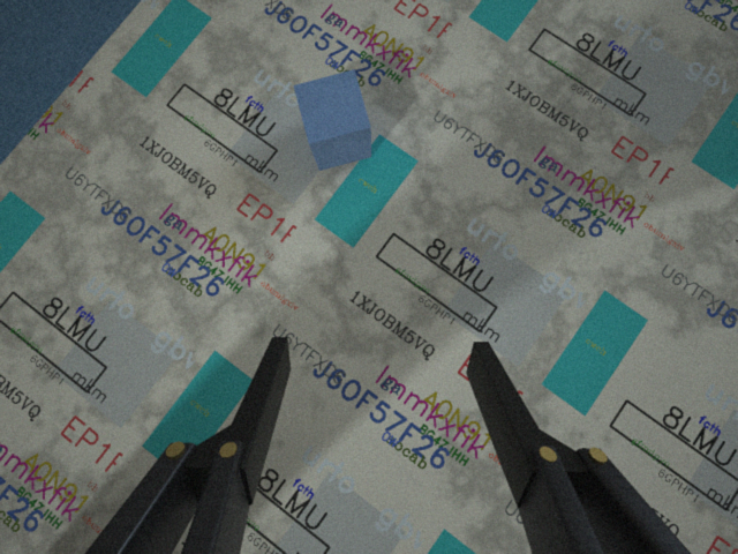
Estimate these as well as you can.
- If I'm looking through this camera, how far away is the cube at (x=334, y=119)?
A. 0.44 m B. 0.20 m C. 0.66 m D. 0.30 m
- B
- If I'm looking through this camera, how far away is the spot at pixel (x=482, y=84)?
A. 0.11 m B. 0.25 m C. 0.16 m
- B
- If I'm looking through this camera, how far away is the spot at pixel (x=593, y=434)?
A. 0.22 m B. 0.07 m C. 0.13 m
- A
- If I'm looking through this camera, how far away is the spot at pixel (x=232, y=326)?
A. 0.23 m B. 0.37 m
- A
- If I'm looking through this camera, how far away is the spot at pixel (x=619, y=404)?
A. 0.22 m B. 0.13 m C. 0.39 m D. 0.07 m
- A
- If I'm looking through this camera, how far away is the spot at pixel (x=174, y=412)?
A. 0.23 m B. 0.70 m C. 1.22 m D. 0.40 m
- A
- I want to know how far the spot at pixel (x=343, y=293) is from the camera.
A. 0.36 m B. 0.23 m
- B
- Quick one: depth of the spot at pixel (x=656, y=397)?
A. 0.90 m B. 0.22 m C. 0.11 m D. 0.45 m
- B
